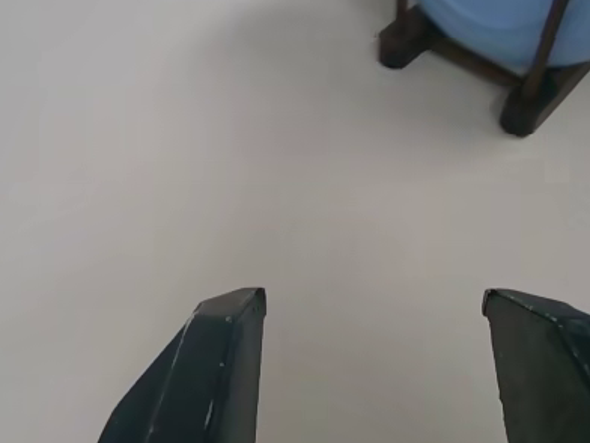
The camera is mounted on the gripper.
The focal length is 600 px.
Operator: Find the real distance, not the image one, between the surface at (535, 320) and the rack @ (532, 104). Measure in inches. Format: JSON
Robot: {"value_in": 10.6}
Operator: Along the viewing direction, how far away is the surface at (509, 302) (inches)? Format: JSON
Robot: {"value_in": 3.7}
Operator: The rack @ (532, 104) vs the surface at (191, 384): how much deeper into the scene is the first (inches)? Format: JSON
Robot: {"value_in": 10.0}
Operator: how far apart the surface at (538, 92) and the surface at (255, 372)
Measure in inches. Format: JSON
Robot: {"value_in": 11.4}
